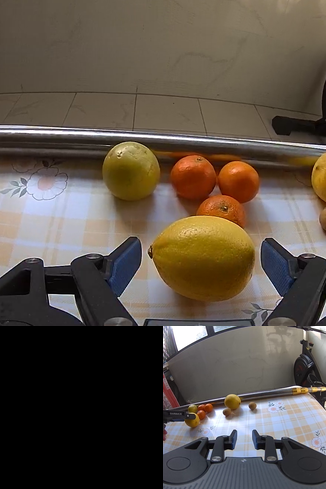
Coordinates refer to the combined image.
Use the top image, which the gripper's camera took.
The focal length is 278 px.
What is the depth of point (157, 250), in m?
0.15
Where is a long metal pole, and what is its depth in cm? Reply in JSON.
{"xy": [19, 137], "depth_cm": 21.1}
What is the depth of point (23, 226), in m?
0.17
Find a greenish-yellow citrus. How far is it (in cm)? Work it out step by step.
Pixel: (130, 172)
Edge pixels: (117, 144), (144, 197)
Apparent size = √((144 − 117)² + (197 − 144)²) = 59 px
True size ≈ 4.6 cm
Distance from the camera = focal length × true size ÷ apparent size = 278 × 4.6 ÷ 59 = 21.7 cm
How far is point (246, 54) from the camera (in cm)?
109.8
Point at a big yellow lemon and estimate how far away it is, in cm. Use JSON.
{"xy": [203, 258], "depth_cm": 14.2}
